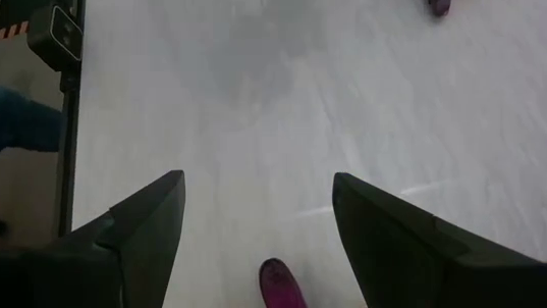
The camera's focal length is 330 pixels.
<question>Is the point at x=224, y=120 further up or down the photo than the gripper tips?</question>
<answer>Up.</answer>
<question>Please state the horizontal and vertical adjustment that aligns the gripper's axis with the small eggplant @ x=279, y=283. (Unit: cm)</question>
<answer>Right: 1.9 centimetres, down: 10.0 centimetres.</answer>
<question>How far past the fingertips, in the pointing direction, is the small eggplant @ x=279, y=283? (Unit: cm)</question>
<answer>5.5 centimetres.</answer>
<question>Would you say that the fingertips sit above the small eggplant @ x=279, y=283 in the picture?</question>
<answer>Yes.</answer>
